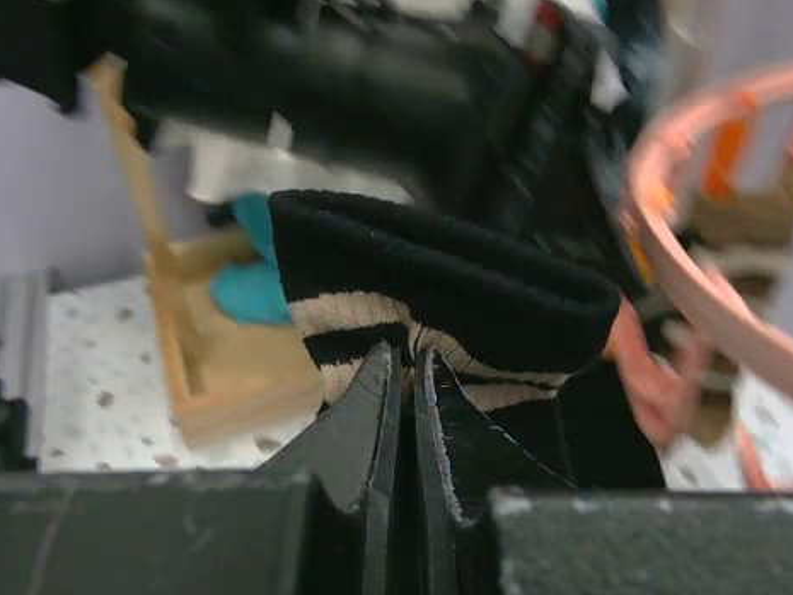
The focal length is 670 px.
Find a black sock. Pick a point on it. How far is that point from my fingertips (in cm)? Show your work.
Where the fingertips would meet: at (408, 360), depth: about 14.9 cm
Black sock: at (410, 278), depth: about 13.5 cm
Ahead = object depth - fingertip depth = 13.5 - 14.9 = -1.4 cm
Right of the fingertips: about 0.1 cm
Down from the fingertips: about -1.8 cm
Distance = sqrt(ahead^2 + right^2 + down^2) = sqrt((-1.4)^2 + 0.1^2 + (-1.8)^2) = 2.3 cm
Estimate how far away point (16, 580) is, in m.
0.031
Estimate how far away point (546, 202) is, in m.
0.236
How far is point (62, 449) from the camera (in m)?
0.597
